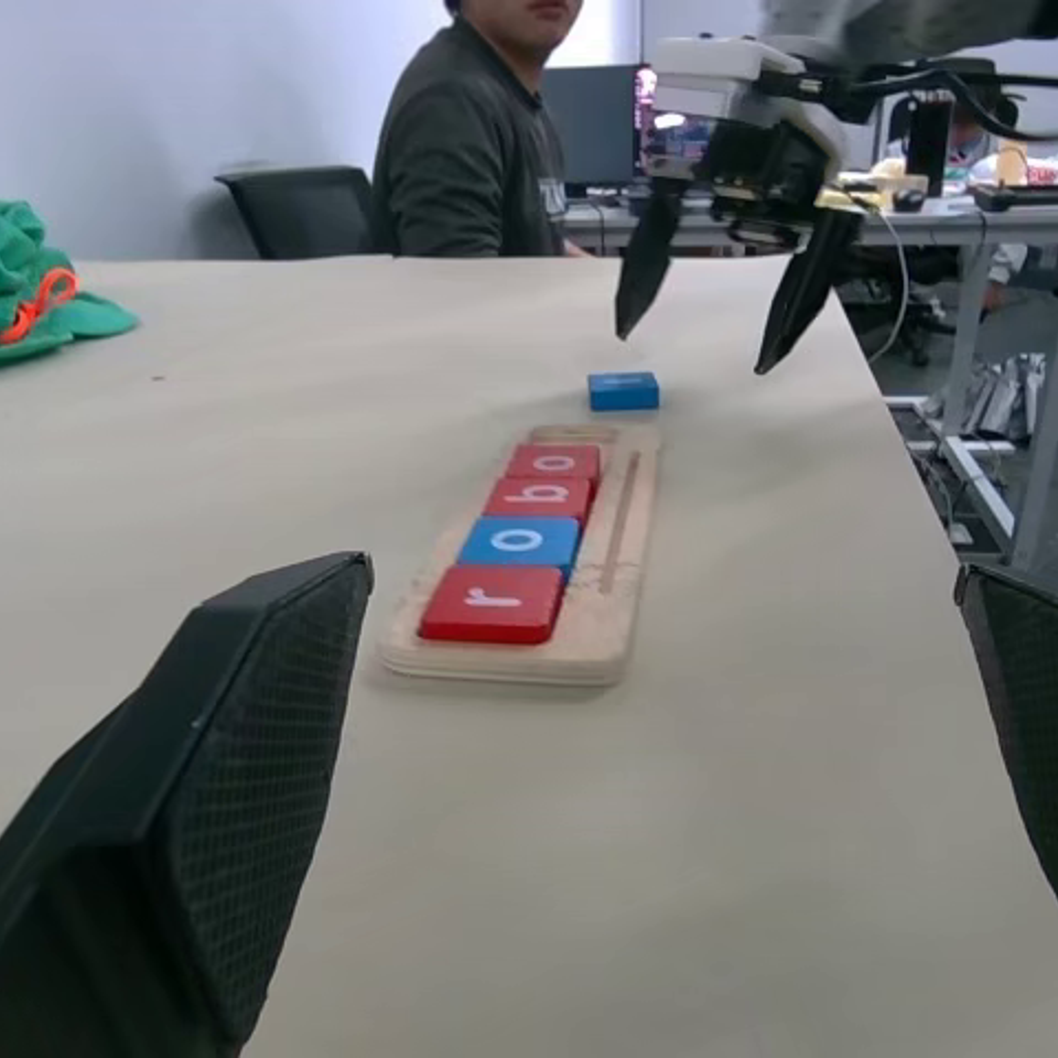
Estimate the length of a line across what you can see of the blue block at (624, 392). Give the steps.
True span: about 2.9 cm
Edge pixels: (589, 392), (660, 392)
Span in the image = 660 - 589 = 71 px
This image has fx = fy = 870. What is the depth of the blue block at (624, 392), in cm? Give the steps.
Depth = focal length * true span / span in the image = 870 * 2.9 / 71 = 35.5 cm
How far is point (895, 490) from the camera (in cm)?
29.3
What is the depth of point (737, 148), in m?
0.33
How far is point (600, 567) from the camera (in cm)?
23.1
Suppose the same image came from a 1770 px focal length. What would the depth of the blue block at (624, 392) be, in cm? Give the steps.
Depth = focal length * true span / span in the image = 1770 * 2.9 / 71 = 72.3 cm
